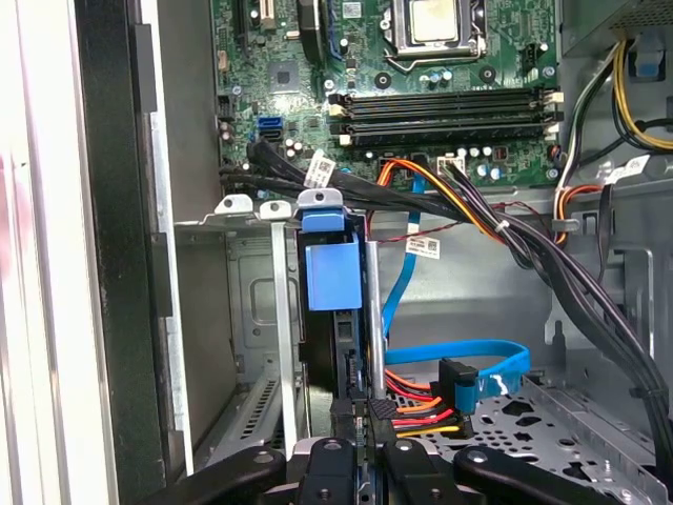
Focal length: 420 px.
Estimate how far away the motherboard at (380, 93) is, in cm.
29.6
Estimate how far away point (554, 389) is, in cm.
30.3
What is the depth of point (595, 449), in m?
0.217
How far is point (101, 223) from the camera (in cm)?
14.9
